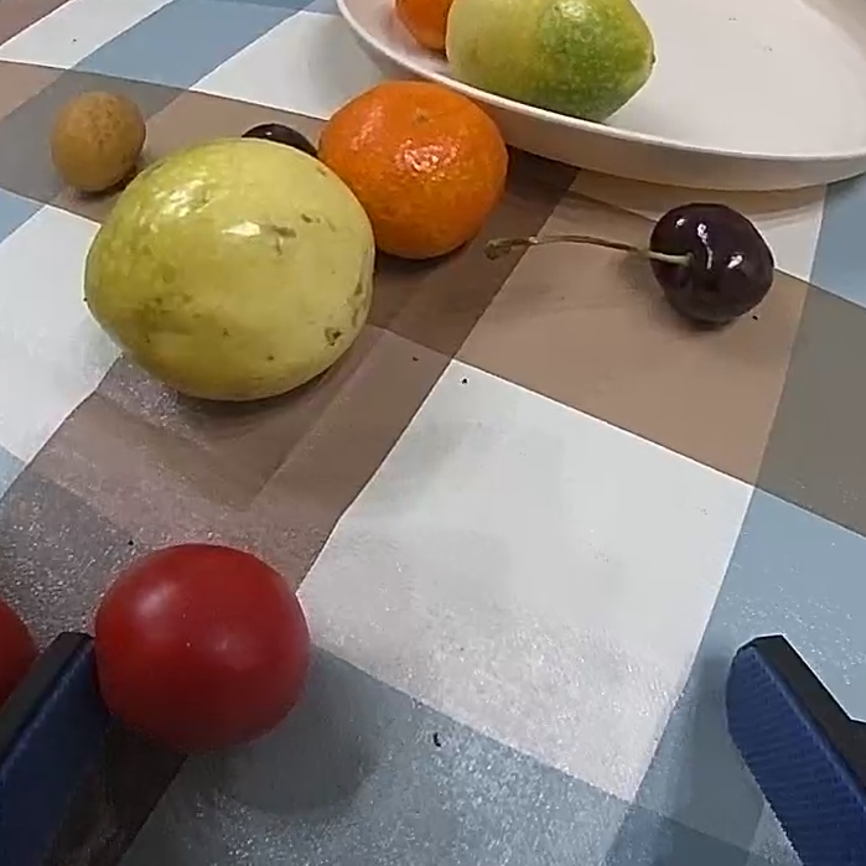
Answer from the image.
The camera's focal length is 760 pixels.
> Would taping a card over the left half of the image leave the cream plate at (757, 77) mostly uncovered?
yes
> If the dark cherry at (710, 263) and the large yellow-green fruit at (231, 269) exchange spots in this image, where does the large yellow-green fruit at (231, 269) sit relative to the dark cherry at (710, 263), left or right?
right
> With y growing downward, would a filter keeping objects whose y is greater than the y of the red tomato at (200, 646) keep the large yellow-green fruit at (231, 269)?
no
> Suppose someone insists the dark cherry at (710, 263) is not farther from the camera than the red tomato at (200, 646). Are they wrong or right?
wrong
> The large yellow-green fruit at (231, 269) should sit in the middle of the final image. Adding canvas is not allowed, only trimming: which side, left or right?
right
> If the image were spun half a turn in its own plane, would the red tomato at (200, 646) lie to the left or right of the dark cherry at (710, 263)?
right
